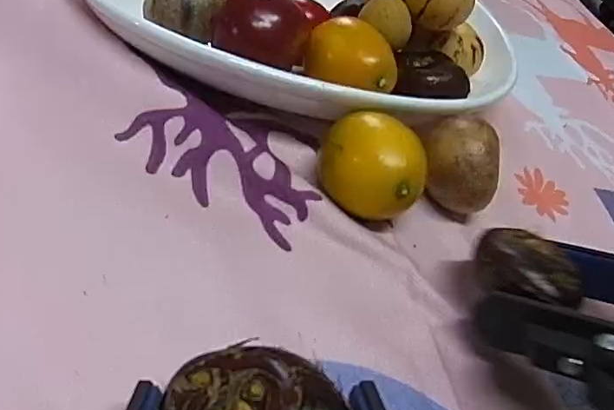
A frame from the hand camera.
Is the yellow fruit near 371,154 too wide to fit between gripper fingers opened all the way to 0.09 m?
no
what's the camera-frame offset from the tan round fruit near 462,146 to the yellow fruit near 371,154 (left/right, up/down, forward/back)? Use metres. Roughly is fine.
left by 0.04 / down by 0.01 / back by 0.02
